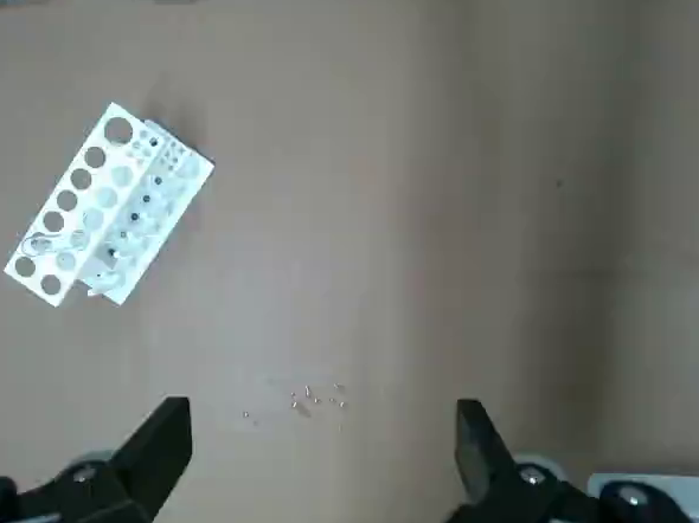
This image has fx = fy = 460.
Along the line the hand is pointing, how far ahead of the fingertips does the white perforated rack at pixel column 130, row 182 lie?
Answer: Something like 33.4 cm.
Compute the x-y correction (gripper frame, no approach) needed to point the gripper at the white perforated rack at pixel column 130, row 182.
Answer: The gripper should go 22.8 cm to the left and 8.7 cm up.
